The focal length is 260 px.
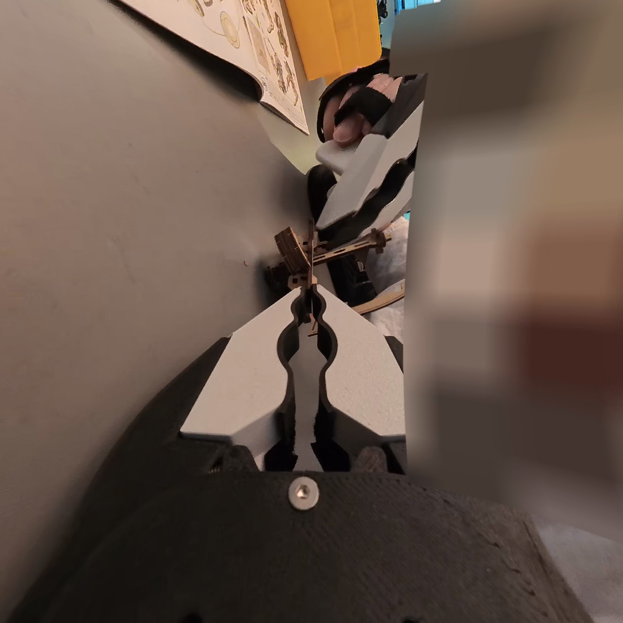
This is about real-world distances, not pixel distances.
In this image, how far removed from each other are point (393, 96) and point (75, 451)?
239 millimetres

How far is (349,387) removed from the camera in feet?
0.250

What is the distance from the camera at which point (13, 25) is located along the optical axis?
0.065 meters

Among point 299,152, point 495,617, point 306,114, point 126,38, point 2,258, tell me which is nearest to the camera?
point 495,617

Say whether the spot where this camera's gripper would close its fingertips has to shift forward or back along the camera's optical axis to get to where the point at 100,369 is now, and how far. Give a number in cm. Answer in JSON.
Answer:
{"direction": "back", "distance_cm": 7.9}

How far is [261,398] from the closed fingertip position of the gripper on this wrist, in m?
0.089

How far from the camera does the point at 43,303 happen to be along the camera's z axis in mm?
63

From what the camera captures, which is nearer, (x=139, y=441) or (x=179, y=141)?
(x=139, y=441)

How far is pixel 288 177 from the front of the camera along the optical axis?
0.245m

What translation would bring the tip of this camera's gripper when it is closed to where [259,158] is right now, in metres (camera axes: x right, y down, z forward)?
(-0.037, -0.096, 0.036)

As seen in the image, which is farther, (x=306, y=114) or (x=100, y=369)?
(x=306, y=114)

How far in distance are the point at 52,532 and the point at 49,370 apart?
0.036 m

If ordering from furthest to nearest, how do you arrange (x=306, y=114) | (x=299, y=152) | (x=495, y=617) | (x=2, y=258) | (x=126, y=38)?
(x=306, y=114) → (x=299, y=152) → (x=126, y=38) → (x=2, y=258) → (x=495, y=617)

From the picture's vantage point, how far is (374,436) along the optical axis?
0.210 ft

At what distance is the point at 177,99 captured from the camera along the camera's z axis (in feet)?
0.385

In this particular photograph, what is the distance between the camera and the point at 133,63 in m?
0.098

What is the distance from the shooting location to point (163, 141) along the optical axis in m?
0.107

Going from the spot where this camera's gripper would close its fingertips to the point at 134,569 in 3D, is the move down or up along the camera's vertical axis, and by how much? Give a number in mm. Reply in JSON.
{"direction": "down", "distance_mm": 55}

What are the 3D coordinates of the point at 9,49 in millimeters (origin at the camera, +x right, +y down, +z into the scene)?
(-74, -64, 64)

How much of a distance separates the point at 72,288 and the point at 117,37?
9.4 cm

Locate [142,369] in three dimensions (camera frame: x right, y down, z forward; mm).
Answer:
(-55, 19, 85)

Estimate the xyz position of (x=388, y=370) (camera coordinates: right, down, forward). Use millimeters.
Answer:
(24, 18, 82)

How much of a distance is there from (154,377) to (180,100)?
0.403ft

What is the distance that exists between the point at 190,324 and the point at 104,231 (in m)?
0.043

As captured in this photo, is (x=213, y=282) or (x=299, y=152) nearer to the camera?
(x=213, y=282)

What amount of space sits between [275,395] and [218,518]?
31 millimetres

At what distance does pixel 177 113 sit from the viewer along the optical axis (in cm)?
11.6
